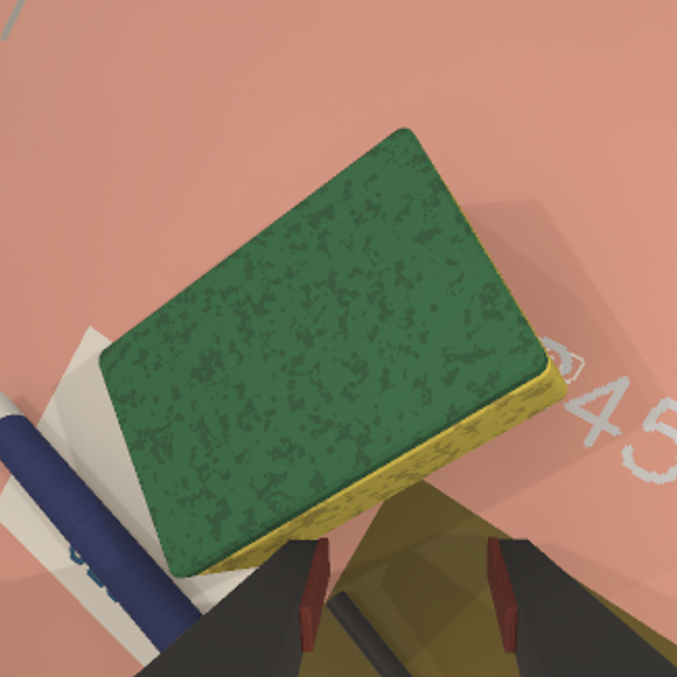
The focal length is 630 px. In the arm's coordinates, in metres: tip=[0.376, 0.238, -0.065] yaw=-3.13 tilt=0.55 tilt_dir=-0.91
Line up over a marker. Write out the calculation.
Marker: pixel (84, 522)
Spot straight below the gripper: (428, 551)
Gap right in the image ≈ -0.093 m
Gap up in the image ≈ 0.006 m
Image right, in the arm's axes = (cos(yaw), sin(yaw)) = (cos(-3.13), sin(-3.13)) = (-1.000, -0.012)
Image up, in the arm's axes = (-sin(yaw), cos(yaw)) = (0.012, -1.000)
Move = gap right × image right + gap up × image up = -0.093 × (-1.000, -0.012) + 0.006 × (0.012, -1.000) = (0.093, -0.005) m
New position = tip + move = (0.376, 0.238) + (0.093, -0.005) = (0.469, 0.233) m
Distance to move = √(0.093² + (-0.005)²) = 0.093 m
Lined up already (within 0.02 m)? 0.093 ≥ 0.02, so no
